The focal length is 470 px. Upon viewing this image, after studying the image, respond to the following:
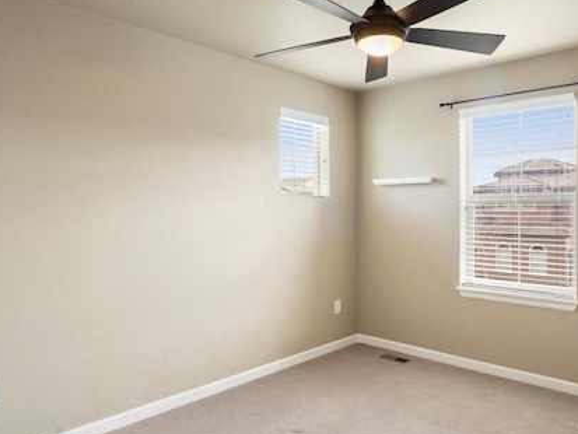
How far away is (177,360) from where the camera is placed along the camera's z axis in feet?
11.4

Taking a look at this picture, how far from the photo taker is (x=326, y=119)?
14.8 feet

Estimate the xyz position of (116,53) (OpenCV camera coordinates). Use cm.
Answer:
(-108, -104, 316)

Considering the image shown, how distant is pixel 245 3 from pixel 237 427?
260 cm

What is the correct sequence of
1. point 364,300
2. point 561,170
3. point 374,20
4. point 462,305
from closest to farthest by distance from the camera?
point 374,20 < point 561,170 < point 462,305 < point 364,300

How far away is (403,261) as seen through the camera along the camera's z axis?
445 cm

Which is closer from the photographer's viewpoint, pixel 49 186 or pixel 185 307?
pixel 49 186

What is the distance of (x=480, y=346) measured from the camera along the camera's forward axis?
152 inches

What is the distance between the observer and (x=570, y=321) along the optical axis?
3318mm

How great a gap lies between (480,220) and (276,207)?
69.9 inches

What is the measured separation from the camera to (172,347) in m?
3.47

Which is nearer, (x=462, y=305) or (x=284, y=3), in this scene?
(x=284, y=3)

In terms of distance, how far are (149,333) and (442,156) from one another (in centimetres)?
278

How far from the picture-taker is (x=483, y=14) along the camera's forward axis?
9.03 ft

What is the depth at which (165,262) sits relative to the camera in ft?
11.2

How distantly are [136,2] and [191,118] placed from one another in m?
0.88

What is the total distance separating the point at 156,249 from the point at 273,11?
68.9 inches

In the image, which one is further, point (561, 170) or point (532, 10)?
point (561, 170)

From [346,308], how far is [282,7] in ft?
9.91

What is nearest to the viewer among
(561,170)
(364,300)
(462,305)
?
(561,170)

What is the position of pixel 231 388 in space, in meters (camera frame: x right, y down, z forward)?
(-0.42, 1.32, 3.76)

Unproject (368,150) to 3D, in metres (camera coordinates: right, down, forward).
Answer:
(0.82, -0.68, 4.73)

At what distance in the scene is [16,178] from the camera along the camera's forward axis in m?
2.81
